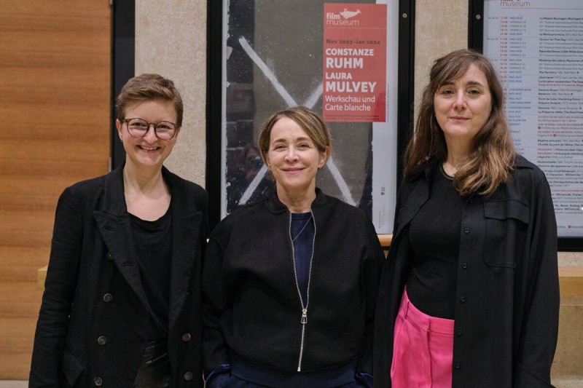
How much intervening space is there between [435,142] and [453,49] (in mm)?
1385

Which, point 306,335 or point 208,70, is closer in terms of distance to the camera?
point 306,335

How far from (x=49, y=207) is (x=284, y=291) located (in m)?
2.18

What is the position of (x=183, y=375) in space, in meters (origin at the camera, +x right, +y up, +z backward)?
(-0.38, -0.63, -2.07)

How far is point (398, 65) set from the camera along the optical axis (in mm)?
3338

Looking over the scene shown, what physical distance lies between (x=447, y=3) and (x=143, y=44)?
1.70 meters

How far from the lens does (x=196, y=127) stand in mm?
3305

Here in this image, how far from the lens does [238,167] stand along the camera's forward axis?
11.0 feet

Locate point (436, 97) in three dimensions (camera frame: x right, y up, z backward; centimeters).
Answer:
(50, 33, -205)

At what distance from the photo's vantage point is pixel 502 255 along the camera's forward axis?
1889 mm

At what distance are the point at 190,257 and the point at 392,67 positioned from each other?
5.98 ft

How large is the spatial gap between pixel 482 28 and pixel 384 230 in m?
1.26

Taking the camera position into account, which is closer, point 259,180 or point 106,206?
point 106,206

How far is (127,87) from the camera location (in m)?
2.04

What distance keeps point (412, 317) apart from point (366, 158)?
147cm

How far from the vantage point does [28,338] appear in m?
3.68

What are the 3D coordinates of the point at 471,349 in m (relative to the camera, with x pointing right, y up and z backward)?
(0.57, -0.49, -1.89)

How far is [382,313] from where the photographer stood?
6.97 feet

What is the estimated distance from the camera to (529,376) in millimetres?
1832

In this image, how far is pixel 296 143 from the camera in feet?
6.88

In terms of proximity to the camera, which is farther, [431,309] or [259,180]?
[259,180]
